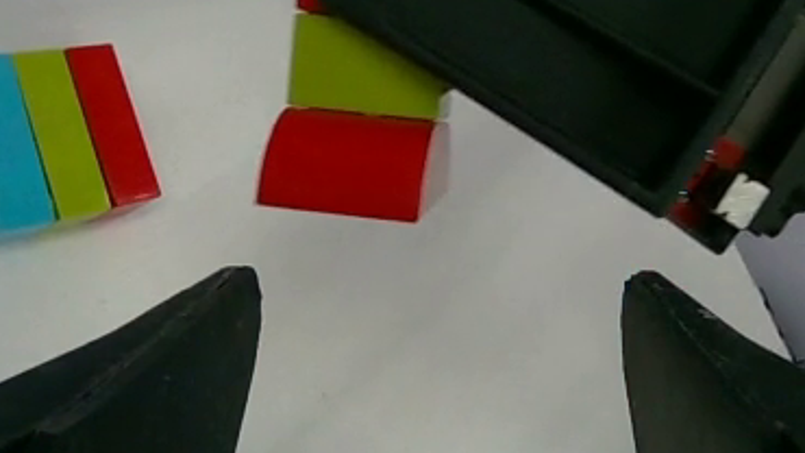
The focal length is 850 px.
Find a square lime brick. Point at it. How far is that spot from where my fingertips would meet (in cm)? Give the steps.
Where the fingertips would meet: pixel (434, 287), depth: about 14.9 cm
Square lime brick: pixel (340, 68), depth: about 17.4 cm
Forward = object depth - fingertip depth = 17.4 - 14.9 = 2.5 cm
Right of the fingertips: about -2.0 cm
Down from the fingertips: about -4.2 cm
Straight-line distance = sqrt(forward^2 + right^2 + down^2) = sqrt(2.5^2 + (-2.0)^2 + (-4.2)^2) = 5.3 cm
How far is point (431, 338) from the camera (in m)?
0.447
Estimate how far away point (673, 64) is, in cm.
15.9
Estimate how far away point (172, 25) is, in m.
0.386
